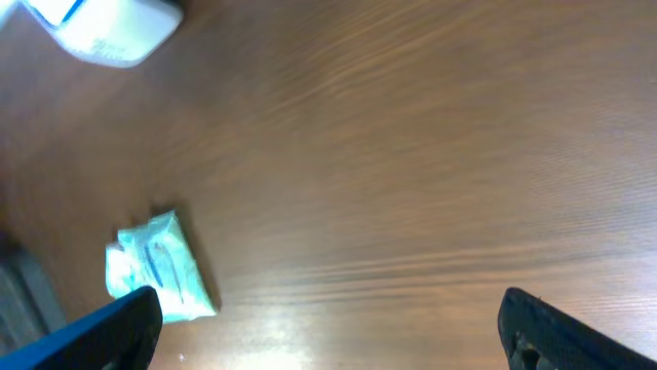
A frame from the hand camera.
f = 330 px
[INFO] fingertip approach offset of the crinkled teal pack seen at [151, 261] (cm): 21
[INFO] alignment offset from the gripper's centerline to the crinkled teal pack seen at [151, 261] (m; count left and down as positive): [0.19, 0.15]
